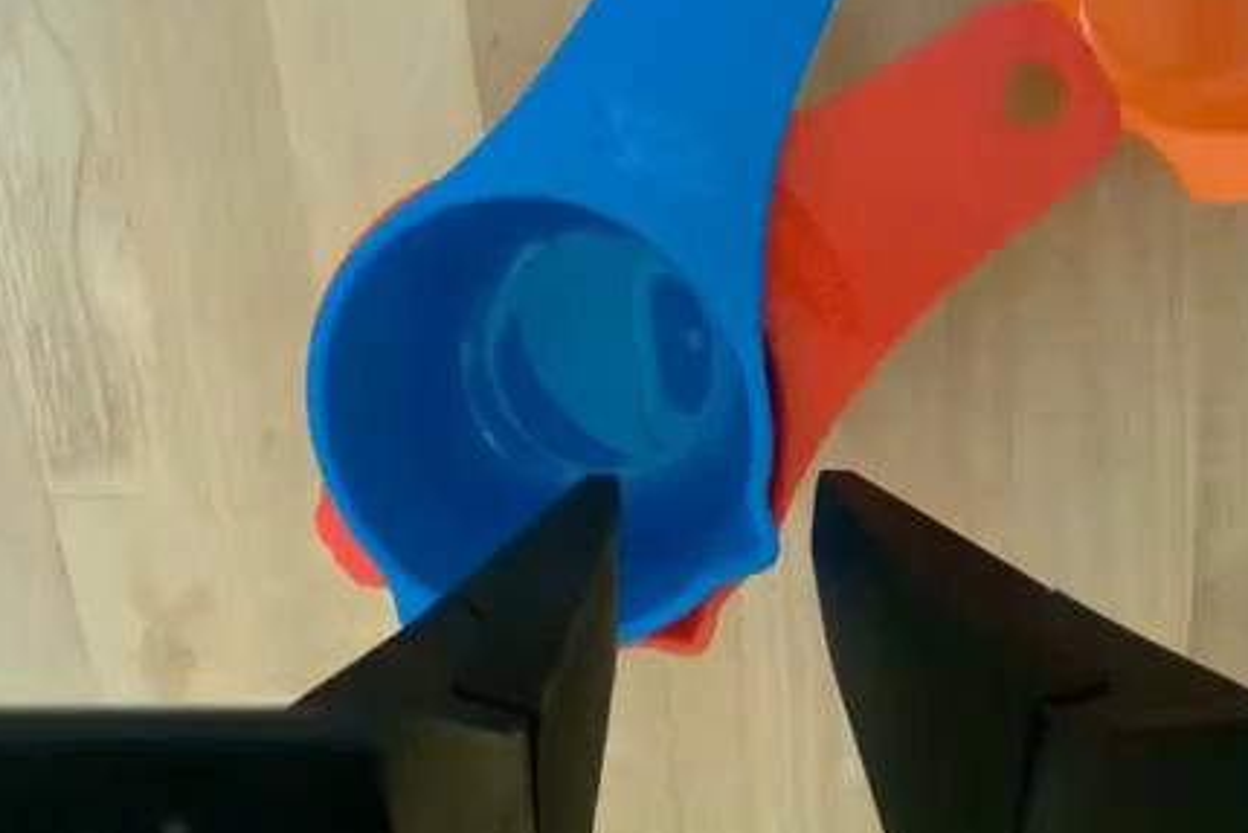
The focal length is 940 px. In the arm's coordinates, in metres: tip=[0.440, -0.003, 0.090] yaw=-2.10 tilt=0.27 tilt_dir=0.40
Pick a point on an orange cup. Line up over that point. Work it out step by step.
Orange cup: at (918, 169)
Spot straight below the gripper: (785, 372)
Error right in the image ≈ 0.022 m
Error up in the image ≈ 0.040 m
Image right, in the arm's axes = (cos(yaw), sin(yaw)) = (cos(-2.10), sin(-2.10)) = (-0.505, -0.863)
Image up, in the arm's axes = (-sin(yaw), cos(yaw)) = (0.863, -0.505)
Move = error right × image right + error up × image up = 0.022 × (-0.505, -0.863) + 0.040 × (0.863, -0.505) = (0.023, -0.039) m
Target = tip + move = (0.440, -0.003) + (0.023, -0.039) = (0.463, -0.042) m
Distance to move = √(0.023² + (-0.039)²) = 0.045 m
Lined up already (within 0.02 m)? 0.045 ≥ 0.02, so no
